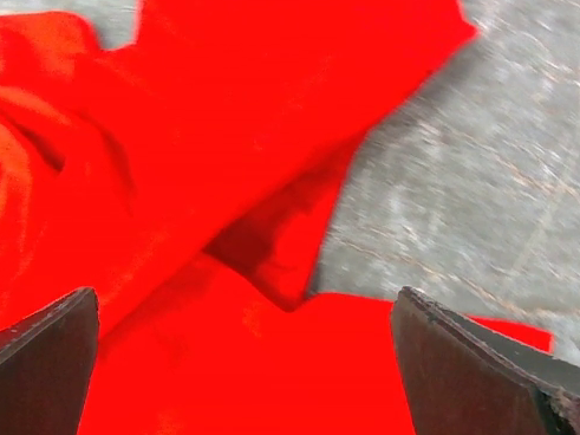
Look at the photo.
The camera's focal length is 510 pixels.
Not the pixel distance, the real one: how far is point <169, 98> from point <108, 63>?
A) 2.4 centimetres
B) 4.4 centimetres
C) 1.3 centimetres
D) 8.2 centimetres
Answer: B)
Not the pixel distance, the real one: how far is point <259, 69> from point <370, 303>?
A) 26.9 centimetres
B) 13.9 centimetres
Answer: B)
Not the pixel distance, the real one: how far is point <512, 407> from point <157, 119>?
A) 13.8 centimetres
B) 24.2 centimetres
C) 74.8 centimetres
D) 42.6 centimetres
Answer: B)
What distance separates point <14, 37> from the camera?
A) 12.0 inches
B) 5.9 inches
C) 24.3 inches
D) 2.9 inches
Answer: A)
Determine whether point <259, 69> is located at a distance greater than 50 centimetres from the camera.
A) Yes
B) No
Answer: B)
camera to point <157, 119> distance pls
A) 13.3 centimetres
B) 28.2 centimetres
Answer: B)
